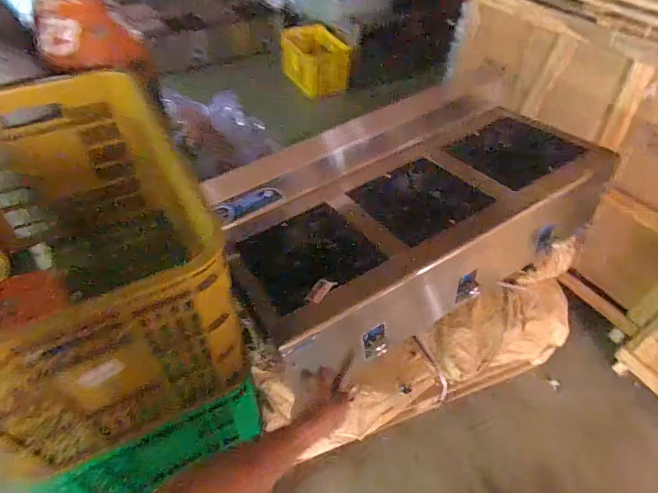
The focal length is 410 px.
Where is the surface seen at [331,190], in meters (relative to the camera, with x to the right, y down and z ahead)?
(0.006, -0.176, 1.282)

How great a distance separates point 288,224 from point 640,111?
1.282 m

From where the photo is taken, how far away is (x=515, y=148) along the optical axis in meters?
1.319

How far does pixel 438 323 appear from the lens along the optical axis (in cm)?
123.7

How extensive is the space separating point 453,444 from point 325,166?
1070 millimetres

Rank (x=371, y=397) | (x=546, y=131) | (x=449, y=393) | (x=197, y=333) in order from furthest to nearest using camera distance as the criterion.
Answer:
(x=449, y=393) → (x=546, y=131) → (x=371, y=397) → (x=197, y=333)

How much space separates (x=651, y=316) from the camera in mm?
1506

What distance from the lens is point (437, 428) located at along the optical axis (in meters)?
1.455

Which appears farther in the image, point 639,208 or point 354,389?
point 639,208

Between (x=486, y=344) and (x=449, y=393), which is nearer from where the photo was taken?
(x=486, y=344)

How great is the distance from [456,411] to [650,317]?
77.4 centimetres

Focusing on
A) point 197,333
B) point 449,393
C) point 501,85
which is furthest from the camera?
point 501,85

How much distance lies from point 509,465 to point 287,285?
1.032 metres

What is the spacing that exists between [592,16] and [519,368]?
1.234 meters

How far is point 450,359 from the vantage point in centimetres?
120.5

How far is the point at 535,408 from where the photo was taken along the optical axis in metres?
1.494

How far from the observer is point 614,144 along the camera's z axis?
1545 mm

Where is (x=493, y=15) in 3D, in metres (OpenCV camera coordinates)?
(0.633, -0.894, 1.625)

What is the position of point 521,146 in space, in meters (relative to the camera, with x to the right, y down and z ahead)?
(0.599, -0.311, 1.307)

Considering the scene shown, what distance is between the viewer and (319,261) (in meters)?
1.197

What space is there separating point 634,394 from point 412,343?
1.108m

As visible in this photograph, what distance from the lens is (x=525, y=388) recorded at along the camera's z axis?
1.516 meters

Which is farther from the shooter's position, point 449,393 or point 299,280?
point 449,393
